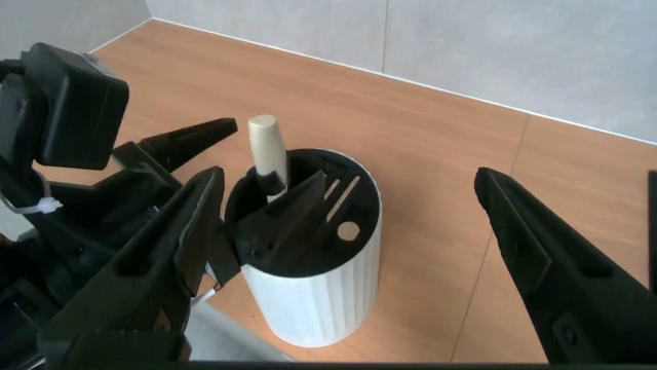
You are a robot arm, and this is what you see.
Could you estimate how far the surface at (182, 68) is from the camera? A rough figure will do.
90 cm
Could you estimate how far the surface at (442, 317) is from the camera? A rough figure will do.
43 cm
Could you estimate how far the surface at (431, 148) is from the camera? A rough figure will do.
63 cm
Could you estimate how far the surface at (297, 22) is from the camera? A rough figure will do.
77 cm
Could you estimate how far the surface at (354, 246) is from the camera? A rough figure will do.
29 cm
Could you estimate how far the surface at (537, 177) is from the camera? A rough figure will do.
56 cm
